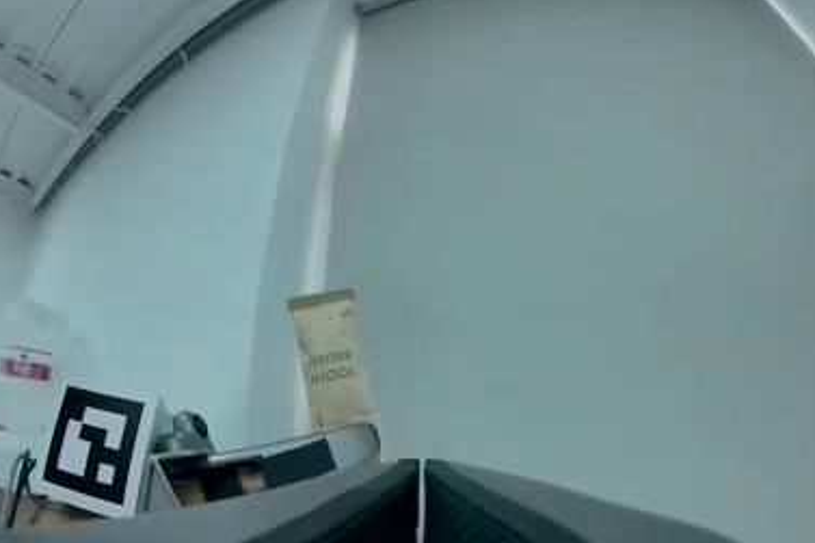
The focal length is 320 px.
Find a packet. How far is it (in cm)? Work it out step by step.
Pixel: (331, 362)
Endpoints: (301, 368), (358, 357)
Apparent span = √((358 − 301)² + (368 − 357)²) = 58 px
True span ≈ 4.0 cm
Distance from the camera = focal length × true span / apparent span = 320 × 4.0 / 58 = 22.1 cm
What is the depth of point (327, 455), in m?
0.172
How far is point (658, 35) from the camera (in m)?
0.618
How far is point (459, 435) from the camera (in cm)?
54.7
